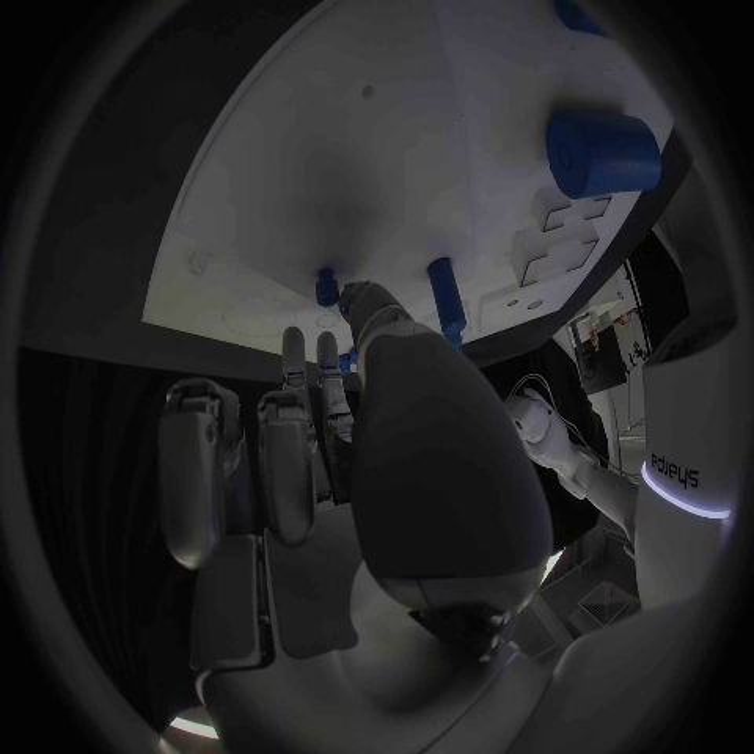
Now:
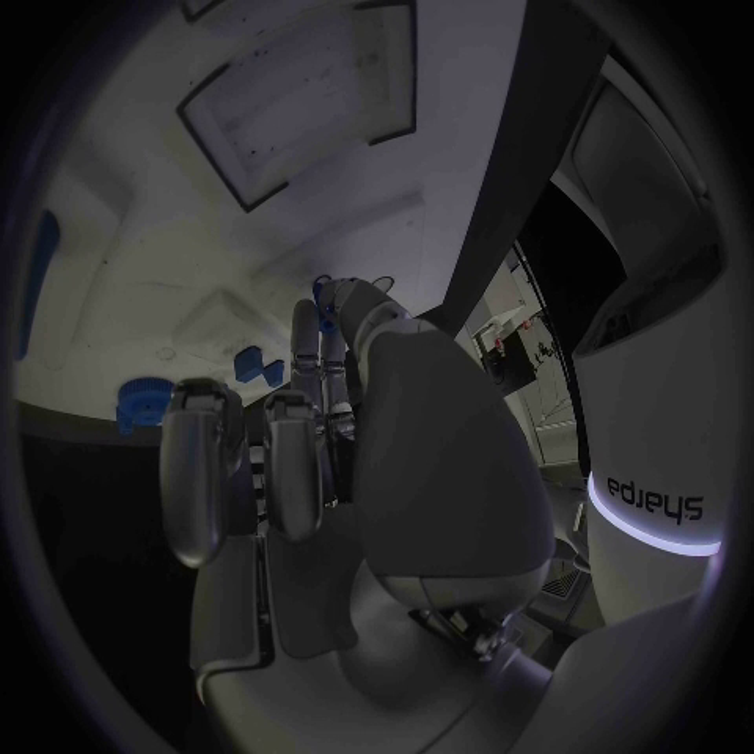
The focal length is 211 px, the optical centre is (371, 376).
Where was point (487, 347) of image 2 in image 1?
[582, 338]
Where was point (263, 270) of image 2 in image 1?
[491, 294]
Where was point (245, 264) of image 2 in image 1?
[486, 291]
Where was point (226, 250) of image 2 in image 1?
[484, 285]
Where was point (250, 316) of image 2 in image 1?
[470, 313]
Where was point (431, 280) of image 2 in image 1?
[558, 298]
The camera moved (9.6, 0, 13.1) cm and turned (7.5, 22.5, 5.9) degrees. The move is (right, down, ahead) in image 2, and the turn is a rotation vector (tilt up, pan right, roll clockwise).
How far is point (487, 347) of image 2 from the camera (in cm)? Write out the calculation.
In image 1: (582, 338)
Lens distortion: too large to triangulate
Estimated depth ≈ 169.4 cm
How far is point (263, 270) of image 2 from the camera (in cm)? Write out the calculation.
In image 1: (491, 294)
Lens distortion: too large to triangulate
Estimated depth ≈ 10.6 cm
